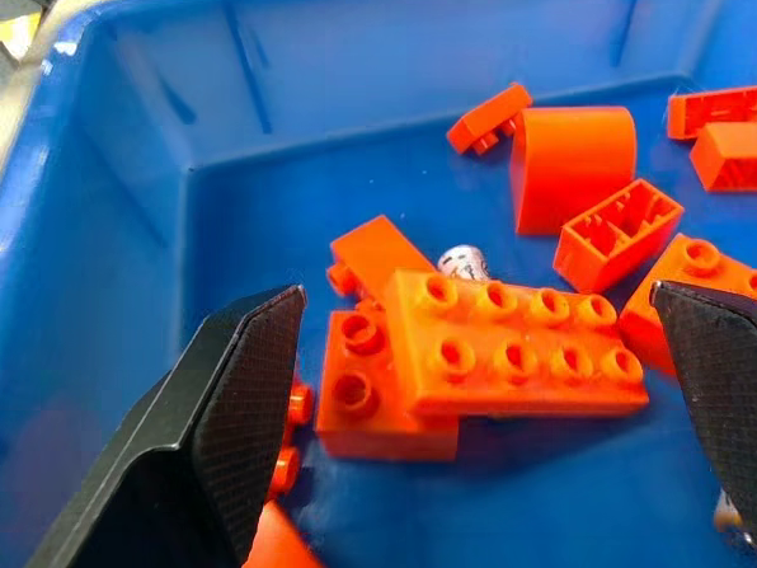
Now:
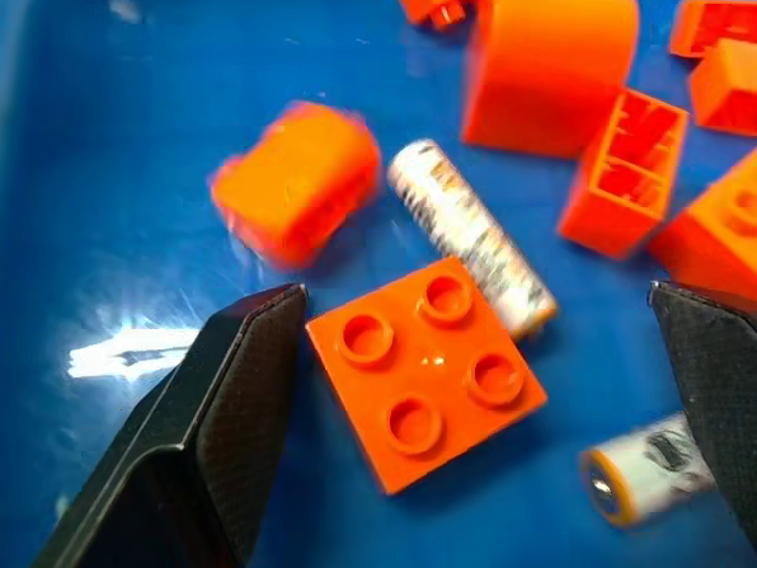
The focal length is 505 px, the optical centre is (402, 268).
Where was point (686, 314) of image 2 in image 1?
on the gripper
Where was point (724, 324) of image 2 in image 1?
on the gripper
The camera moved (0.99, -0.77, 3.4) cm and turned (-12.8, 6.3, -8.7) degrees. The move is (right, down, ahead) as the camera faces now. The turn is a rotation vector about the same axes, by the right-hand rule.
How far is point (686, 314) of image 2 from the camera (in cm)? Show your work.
In image 1: it moves with the camera, so can't triangulate
Depth ~ 8.7 cm
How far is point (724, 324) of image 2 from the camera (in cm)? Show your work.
In image 1: it moves with the camera, so can't triangulate
Depth ~ 7.7 cm
